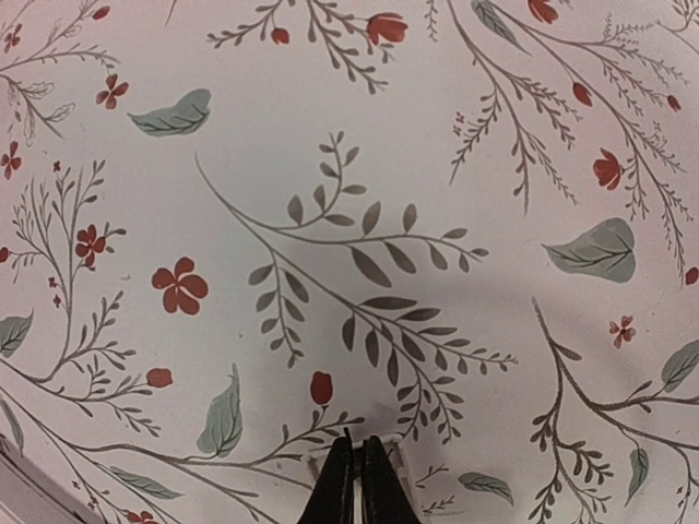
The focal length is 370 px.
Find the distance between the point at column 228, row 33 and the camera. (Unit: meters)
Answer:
The depth is 0.093 meters.
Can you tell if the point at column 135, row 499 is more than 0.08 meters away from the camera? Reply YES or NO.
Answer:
YES
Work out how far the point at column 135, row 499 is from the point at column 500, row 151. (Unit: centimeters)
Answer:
roughly 16.5 centimeters
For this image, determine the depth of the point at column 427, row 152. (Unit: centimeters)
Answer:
9.3 centimeters or so.
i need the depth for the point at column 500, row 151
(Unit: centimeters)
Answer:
Roughly 9.2 centimeters from the viewpoint.
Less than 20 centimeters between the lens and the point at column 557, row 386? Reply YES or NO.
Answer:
YES
